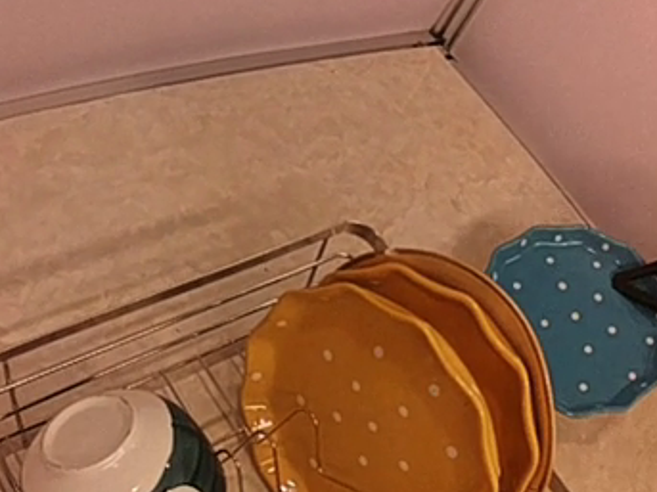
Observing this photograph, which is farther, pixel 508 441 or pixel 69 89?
pixel 69 89

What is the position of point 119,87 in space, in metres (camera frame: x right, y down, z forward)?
(-0.207, -0.157, 0.638)

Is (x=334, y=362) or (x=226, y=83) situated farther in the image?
(x=226, y=83)

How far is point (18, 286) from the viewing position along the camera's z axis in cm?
47.5

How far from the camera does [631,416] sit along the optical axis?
2.089 feet

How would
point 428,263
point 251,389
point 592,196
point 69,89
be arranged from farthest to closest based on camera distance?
point 592,196 > point 69,89 > point 251,389 > point 428,263

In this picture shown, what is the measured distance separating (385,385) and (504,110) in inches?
25.67

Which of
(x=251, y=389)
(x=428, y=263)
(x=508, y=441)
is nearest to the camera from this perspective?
(x=508, y=441)

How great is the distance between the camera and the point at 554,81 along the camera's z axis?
852 millimetres

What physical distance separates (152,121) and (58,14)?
0.14m

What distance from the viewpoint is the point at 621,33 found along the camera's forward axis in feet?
2.48

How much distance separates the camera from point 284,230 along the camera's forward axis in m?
0.61

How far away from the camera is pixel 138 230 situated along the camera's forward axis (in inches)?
21.54

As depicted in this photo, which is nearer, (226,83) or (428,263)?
(428,263)

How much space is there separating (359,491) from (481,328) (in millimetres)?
137

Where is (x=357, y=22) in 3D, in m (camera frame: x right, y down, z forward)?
(0.036, -0.285, 0.830)

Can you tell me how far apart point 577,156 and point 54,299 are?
2.224 feet

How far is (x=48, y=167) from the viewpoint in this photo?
0.55 m

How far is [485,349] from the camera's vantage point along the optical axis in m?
0.36

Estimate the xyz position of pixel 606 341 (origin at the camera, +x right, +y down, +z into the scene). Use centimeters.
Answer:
(25.5, 8.9, 58.4)

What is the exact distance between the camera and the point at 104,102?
0.61 meters

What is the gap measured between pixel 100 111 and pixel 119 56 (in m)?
0.07

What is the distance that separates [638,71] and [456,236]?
12.99 inches
